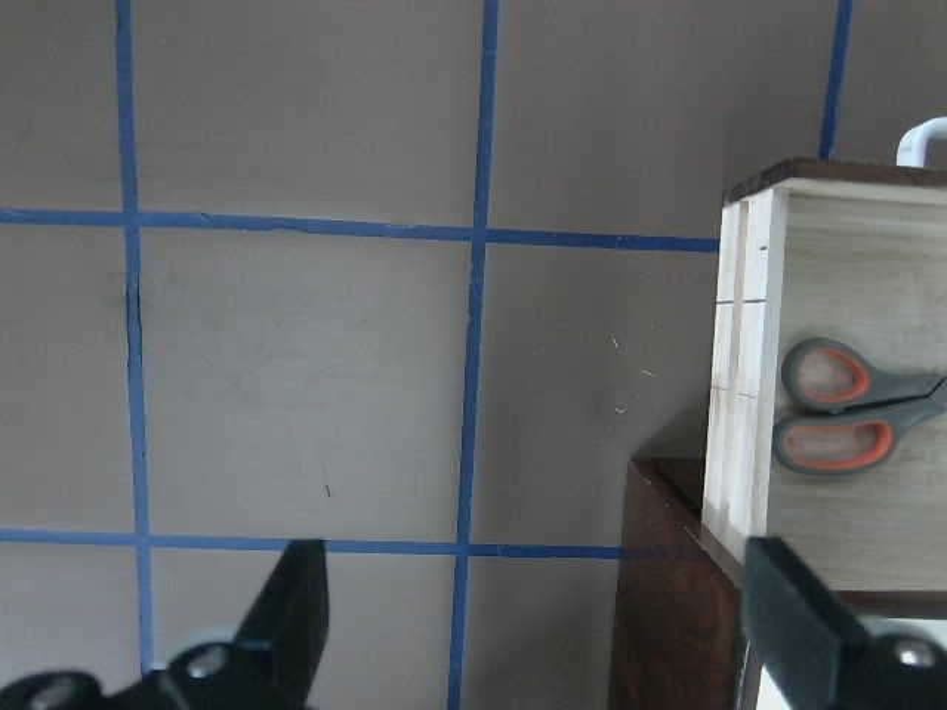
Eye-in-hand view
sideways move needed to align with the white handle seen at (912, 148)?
27.4 centimeters to the right
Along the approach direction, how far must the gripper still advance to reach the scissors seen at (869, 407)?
23.2 centimeters
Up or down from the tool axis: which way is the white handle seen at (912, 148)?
up
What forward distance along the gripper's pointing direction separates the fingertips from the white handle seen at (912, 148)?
30.6 centimeters
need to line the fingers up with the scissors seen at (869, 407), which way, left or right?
right
